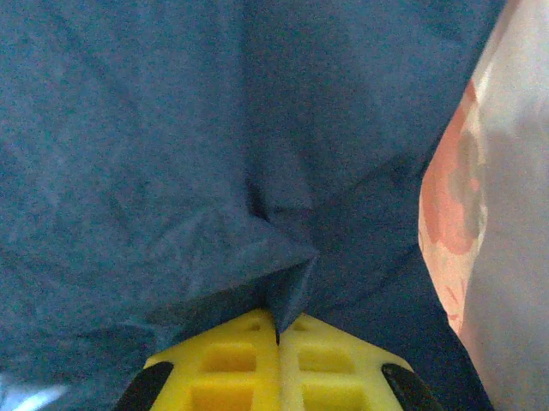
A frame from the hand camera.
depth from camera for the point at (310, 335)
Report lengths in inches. It's roughly 3.0 in from the lens.
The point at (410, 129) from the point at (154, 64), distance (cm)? Looks like 6.6 cm.
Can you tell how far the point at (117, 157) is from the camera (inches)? Approximately 3.0 in.
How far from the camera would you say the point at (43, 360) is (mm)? Maybe 85 mm.
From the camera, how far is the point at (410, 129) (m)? About 0.089 m.
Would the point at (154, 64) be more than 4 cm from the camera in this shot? yep
